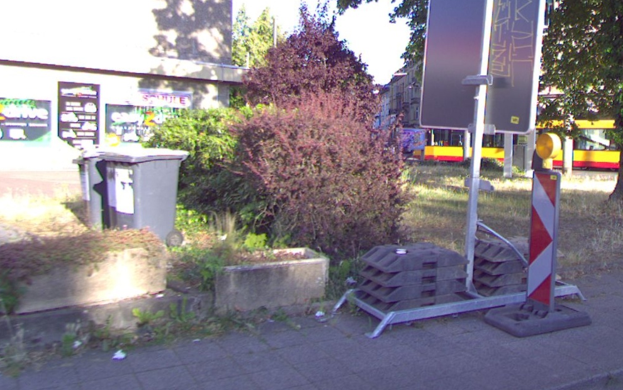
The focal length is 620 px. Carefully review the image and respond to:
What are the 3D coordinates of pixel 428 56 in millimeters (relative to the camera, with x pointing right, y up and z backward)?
(1141, 1292, -5912)

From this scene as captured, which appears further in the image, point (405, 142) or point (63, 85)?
point (63, 85)

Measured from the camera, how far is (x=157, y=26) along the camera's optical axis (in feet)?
82.6

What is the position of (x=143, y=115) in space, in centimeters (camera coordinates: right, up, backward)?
(-648, 301, -2519)

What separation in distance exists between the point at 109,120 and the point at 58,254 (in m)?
21.0

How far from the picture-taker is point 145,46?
24.9m

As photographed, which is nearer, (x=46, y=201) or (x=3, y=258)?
(x=3, y=258)

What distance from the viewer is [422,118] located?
6.06m

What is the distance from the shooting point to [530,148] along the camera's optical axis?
22.8 meters

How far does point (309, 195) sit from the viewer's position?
20.0 ft

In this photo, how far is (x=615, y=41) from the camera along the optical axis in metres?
10.6

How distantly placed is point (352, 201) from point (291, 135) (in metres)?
0.94

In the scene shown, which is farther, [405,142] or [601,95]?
[601,95]

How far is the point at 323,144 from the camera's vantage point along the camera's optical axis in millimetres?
6075

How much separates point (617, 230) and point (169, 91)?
20638 mm

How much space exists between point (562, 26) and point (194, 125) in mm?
11194

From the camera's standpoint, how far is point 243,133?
6918mm

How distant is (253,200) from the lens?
7.11 meters

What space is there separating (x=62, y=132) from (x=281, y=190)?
63.1 ft

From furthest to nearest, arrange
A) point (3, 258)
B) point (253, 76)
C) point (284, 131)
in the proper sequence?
point (253, 76)
point (284, 131)
point (3, 258)

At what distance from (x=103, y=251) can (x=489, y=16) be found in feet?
11.5

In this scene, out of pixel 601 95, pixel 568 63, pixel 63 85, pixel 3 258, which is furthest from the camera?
pixel 63 85

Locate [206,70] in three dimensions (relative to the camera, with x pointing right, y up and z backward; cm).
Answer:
(-426, 495, -2619)
